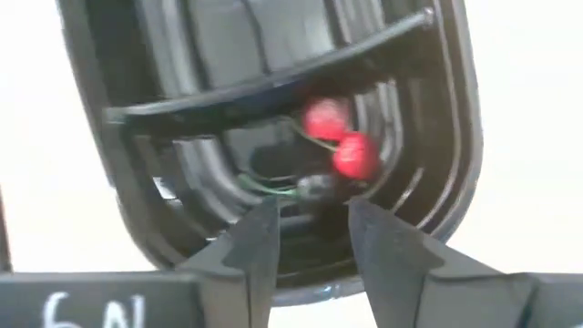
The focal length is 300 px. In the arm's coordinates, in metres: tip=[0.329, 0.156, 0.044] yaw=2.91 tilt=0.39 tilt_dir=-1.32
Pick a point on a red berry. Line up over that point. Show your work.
Red berry: pixel (355, 158)
Going straight down, the gripper lands at: (325, 204)
Gap right in the image ~ 0.012 m
Gap up in the image ~ 0.021 m
Image right, in the arm's axes = (cos(yaw), sin(yaw)) = (cos(2.91), sin(2.91)) = (-0.973, 0.230)
Image up, in the arm's axes = (-sin(yaw), cos(yaw)) = (-0.230, -0.973)
Move = gap right * image right + gap up * image up = 0.012 * (-0.973, 0.230) + 0.021 * (-0.230, -0.973) = (-0.017, -0.018) m
Target = tip + move = (0.329, 0.156) + (-0.017, -0.018) = (0.312, 0.138) m
Length of the move = sqrt((-0.017)**2 + (-0.018)**2) = 0.025 m
Lined up before moving (within 0.02 m)? 0.025 >= 0.02, so no
